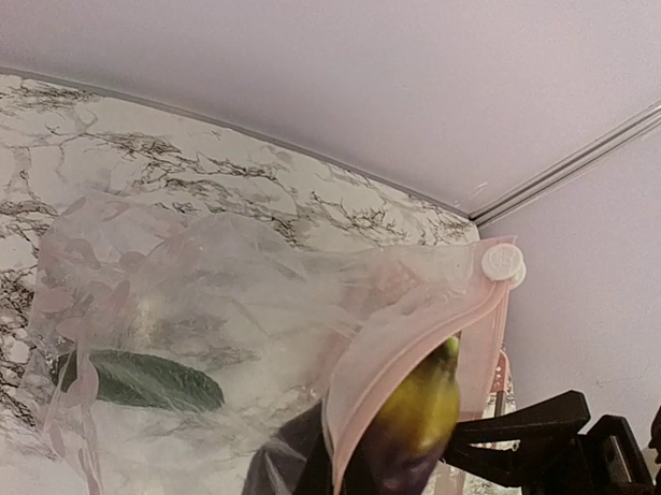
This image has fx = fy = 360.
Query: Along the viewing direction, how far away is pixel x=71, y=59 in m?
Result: 0.358 m
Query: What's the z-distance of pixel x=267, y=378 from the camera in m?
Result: 0.320 m
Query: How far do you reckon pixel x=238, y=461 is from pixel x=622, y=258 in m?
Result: 0.731 m
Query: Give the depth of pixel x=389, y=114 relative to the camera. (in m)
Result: 0.541 m
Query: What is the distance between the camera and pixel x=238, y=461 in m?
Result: 0.281 m
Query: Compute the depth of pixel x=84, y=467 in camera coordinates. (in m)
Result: 0.230 m
